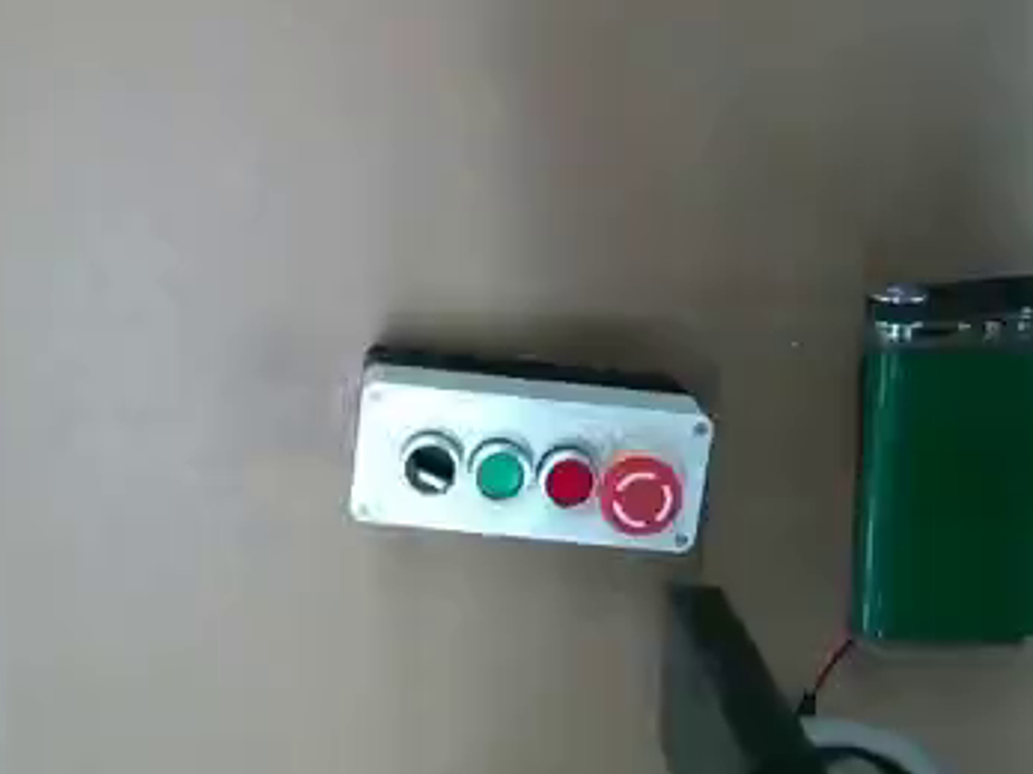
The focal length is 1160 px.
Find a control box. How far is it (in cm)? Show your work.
Location: (468, 448)
Opposite edges: (355, 434), (708, 469)
Apparent size = √((708 − 355)² + (469 − 434)²) = 355 px
Actual size ≈ 17.1 cm
Depth = focal length × actual size ÷ apparent size = 1160 × 17.1 ÷ 355 = 55.9 cm
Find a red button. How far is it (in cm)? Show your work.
Location: (641, 492)
Opposite edges: (641, 453), (641, 534)
Apparent size = 534 − 453 = 81 px
Actual size ≈ 3.8 cm
Depth = focal length × actual size ÷ apparent size = 1160 × 3.8 ÷ 81 = 54.4 cm
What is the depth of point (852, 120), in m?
0.599
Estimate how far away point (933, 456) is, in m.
0.563
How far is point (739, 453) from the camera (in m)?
0.628
